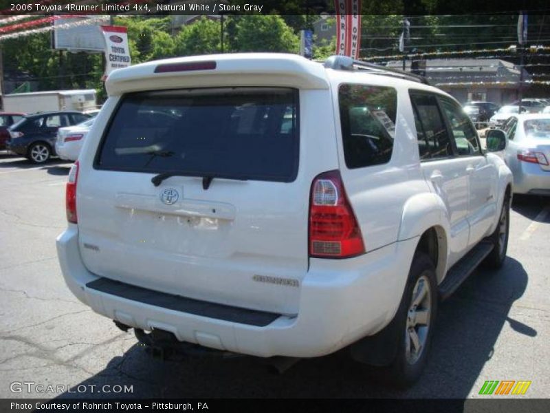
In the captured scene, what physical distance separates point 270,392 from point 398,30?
54.1 m

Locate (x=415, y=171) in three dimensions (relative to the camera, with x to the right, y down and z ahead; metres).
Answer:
(0.87, -0.22, 3.32)

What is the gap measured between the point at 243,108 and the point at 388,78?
44.4 inches

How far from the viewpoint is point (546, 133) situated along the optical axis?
9016mm

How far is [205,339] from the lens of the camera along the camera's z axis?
106 inches

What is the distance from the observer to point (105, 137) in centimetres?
338

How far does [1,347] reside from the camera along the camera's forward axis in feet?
12.9

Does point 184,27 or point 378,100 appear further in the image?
point 184,27

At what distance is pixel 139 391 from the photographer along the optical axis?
10.9 feet

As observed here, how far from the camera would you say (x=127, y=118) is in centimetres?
334

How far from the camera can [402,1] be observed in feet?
186

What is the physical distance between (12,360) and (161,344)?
1.44 meters

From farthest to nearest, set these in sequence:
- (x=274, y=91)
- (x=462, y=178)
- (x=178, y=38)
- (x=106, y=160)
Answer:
(x=178, y=38), (x=462, y=178), (x=106, y=160), (x=274, y=91)

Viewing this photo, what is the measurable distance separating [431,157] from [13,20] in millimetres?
48924

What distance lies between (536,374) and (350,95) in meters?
2.20

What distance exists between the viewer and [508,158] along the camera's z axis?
352 inches

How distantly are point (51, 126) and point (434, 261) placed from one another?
637 inches

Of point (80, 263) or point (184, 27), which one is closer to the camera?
point (80, 263)

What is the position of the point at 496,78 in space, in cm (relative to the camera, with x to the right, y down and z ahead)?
(2070, -1201, 5025)

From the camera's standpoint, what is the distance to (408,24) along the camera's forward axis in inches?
1363

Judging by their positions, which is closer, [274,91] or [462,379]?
[274,91]

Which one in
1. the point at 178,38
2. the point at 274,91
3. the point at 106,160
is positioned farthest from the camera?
the point at 178,38

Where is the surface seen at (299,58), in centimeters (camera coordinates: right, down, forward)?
(12, -74, 270)
